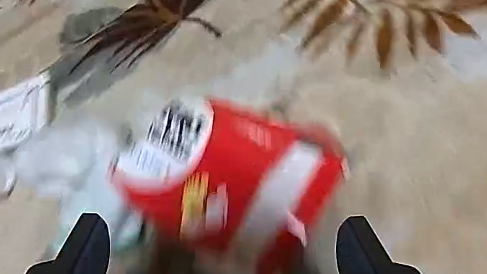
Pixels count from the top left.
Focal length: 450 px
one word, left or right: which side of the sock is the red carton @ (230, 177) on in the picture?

Right

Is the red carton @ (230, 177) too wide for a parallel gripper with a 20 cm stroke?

Nope

